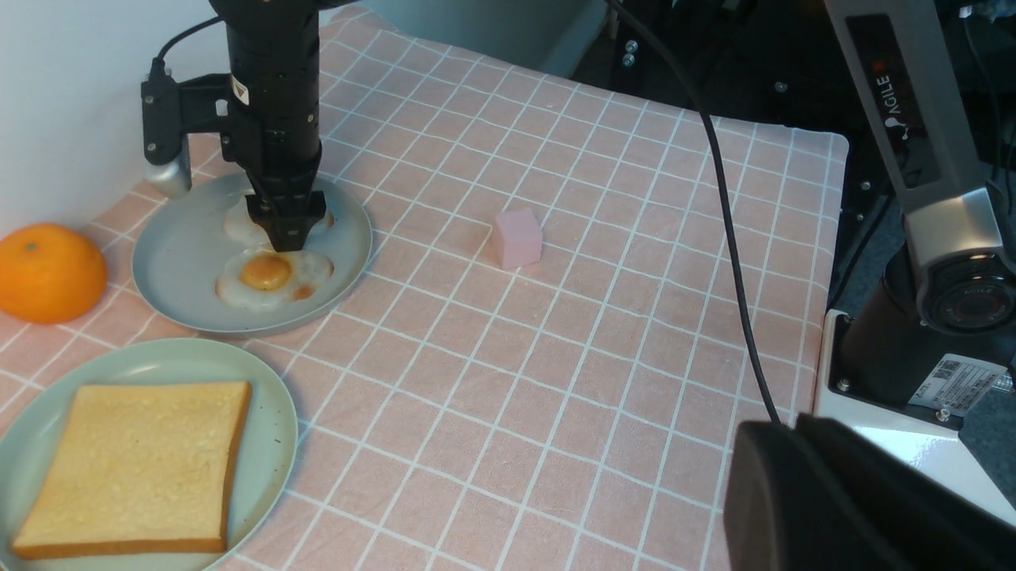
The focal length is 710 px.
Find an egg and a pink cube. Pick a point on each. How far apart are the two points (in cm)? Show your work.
Egg: at (266, 280), depth ≈ 60.1 cm
Pink cube: at (517, 239), depth ≈ 62.2 cm
Offset in the image plane ≈ 21.3 cm
Depth offset = 62.2 - 60.1 = 2.1 cm
Distance = sqrt(offset in the image plane^2 + depth offset^2) = sqrt(21.3^2 + 2.1^2) = 21.4 cm
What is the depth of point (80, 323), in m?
0.565
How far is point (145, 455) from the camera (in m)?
0.473
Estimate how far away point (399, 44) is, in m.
0.901
